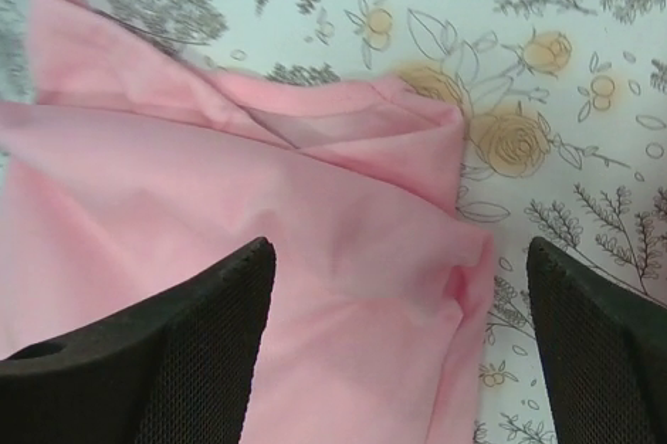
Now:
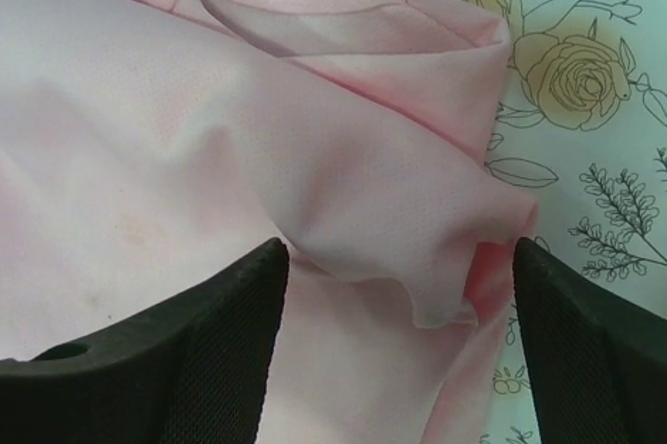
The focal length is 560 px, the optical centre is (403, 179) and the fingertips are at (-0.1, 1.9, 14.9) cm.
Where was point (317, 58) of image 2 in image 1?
[332, 146]
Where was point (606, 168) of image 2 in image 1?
[542, 201]
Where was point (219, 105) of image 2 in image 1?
[266, 193]
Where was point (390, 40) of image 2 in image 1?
[380, 128]
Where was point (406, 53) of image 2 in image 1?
[391, 135]
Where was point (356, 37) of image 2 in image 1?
[357, 128]
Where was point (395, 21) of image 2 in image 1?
[383, 115]
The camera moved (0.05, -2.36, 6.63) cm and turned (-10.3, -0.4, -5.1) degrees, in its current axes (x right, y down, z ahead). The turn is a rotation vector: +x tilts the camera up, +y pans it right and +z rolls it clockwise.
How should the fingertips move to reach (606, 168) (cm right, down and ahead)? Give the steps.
In image 1: (542, 201)
Lens distortion: small
Corrected for the turn = (542, 201) rotated by (10.3, 0.4, 5.1) degrees = (549, 113)
Disparity in x = 549 - 606 = -57 px
Pixels from centre = 549 - 403 = 146 px
Depth = (focal length * move right - pixels from centre * move ahead) / disparity = (560 * 0.05 - 146 * 6.63) / (-57) = (28 - 967.98) / (-57) = -939.98 / (-57) = 16.5 cm
Right of the camera = (x - centre x) * depth / focal length = (606 - 403) * 16.5 / 560 = 6.0 cm
Down from the camera = (y - centre y) * depth / focal length = (168 - 179) * 16.5 / 560 = -0.3 cm
From the fingertips = (right, down, depth) - fingertips = (6.0, -0.3, 16.5) - (-0.1, 1.9, 14.9) = (6.1, -2.2, 1.6) cm
Is that point where the fingertips would close? no
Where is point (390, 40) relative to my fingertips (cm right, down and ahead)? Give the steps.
In image 1: (380, 128)
Lens distortion: small
Corrected for the turn = (380, 128) rotated by (10.3, 0.4, 5.1) degrees = (393, 22)
Disparity in y = 22 - 40 = -18 px
Pixels from centre = 22 - 179 = -157 px
Depth = (focal length * move down - pixels from centre * move ahead) / disparity = (560 * (-2.36) - (-157) * 6.63) / (-18) = (-1321.6 - (-1040.91)) / (-18) = -280.69 / (-18) = 15.6 cm
Right of the camera = (x - centre x) * depth / focal length = (390 - 403) * 15.6 / 560 = -0.4 cm
Down from the camera = (y - centre y) * depth / focal length = (40 - 179) * 15.6 / 560 = -3.9 cm
From the fingertips = (right, down, depth) - fingertips = (-0.4, -3.9, 15.6) - (-0.1, 1.9, 14.9) = (-0.3, -5.8, 0.7) cm
Is that point where the fingertips would close? no
